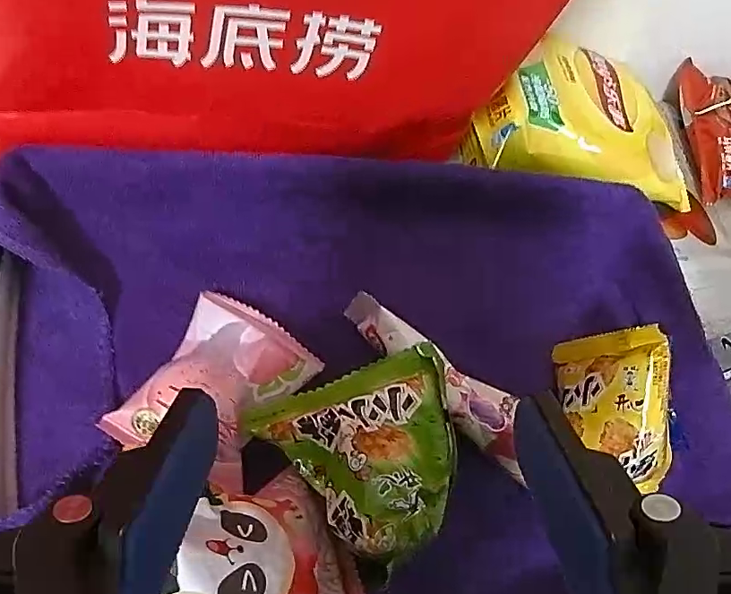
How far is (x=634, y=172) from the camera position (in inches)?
12.06

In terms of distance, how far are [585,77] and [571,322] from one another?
155 millimetres

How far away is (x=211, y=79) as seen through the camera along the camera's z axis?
182 millimetres

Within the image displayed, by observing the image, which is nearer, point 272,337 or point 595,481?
point 595,481

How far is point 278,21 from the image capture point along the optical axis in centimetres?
16.5

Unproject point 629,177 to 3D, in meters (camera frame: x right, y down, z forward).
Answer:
(0.162, -0.071, 0.305)

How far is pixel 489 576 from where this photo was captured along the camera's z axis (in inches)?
7.85

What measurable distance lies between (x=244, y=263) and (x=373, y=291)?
5.7cm

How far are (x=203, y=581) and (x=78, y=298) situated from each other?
0.400 feet

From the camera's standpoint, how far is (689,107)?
0.381 meters

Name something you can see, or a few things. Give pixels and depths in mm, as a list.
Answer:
- yellow packet (618, 406): 204 mm
- panda-print packet (269, 576): 128 mm
- green packet (376, 460): 160 mm

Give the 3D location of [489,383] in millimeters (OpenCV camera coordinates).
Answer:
(55, 39, 239)

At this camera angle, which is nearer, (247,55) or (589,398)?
(247,55)

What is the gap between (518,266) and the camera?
0.884 ft

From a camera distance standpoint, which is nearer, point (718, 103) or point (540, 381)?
point (540, 381)

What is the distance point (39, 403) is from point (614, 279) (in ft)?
0.930

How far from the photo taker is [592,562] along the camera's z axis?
7.4 cm

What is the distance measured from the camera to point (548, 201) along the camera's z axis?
0.271m
